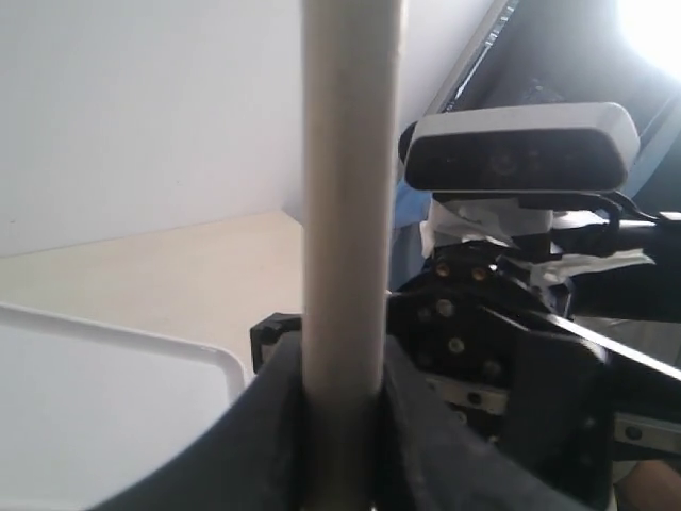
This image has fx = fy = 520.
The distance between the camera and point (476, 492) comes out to 0.06 metres.
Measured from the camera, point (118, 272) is 0.61 metres away.
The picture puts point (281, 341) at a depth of 0.11 metres.
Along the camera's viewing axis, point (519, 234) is 0.20 metres out.
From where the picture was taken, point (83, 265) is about 0.59 metres away.
